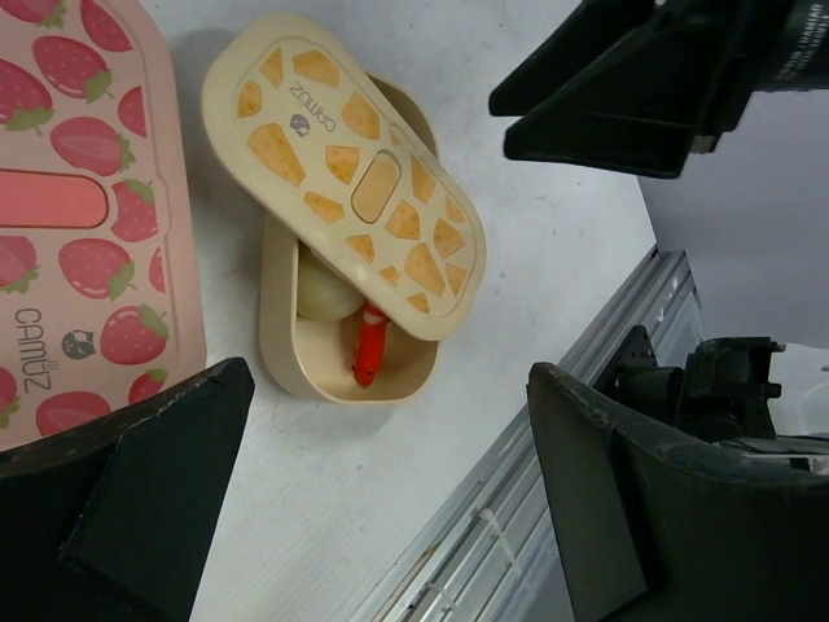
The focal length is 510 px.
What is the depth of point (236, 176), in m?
0.22
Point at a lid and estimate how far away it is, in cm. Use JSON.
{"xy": [303, 128], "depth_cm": 24.3}
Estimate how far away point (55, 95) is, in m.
0.18
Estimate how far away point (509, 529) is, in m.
0.41
